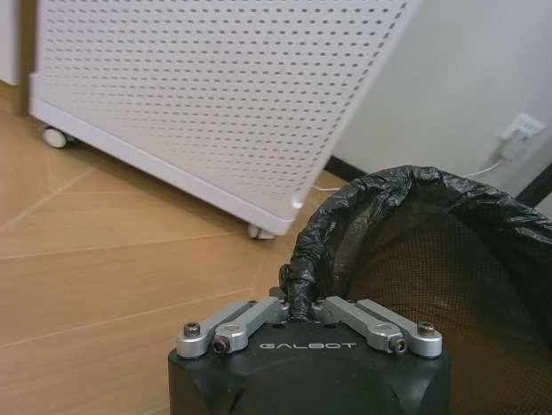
What distance is the point at column 390, row 230 from the camera at, in inches? No need to be exact. Tell me briefly.
=> 10 inches, roughly.
Let me know the depth of the point at column 157, row 272. Report lengths in inches. No need to be exact. Answer in a sentence.
=> The point at column 157, row 272 sits about 24 inches away.
quick q: the point at column 341, row 110 under 10 inches from the cam? Return a boolean.
=> false
how far away is the point at column 283, row 111 from the camera in this shot
Report lengths in inches. No need to be exact. Answer in a sentence.
=> I'd estimate 23 inches.
Looking at this photo, what's the depth of the point at column 115, row 271, in inches? No need to be exact. Tell me briefly.
=> Estimated at 23 inches.
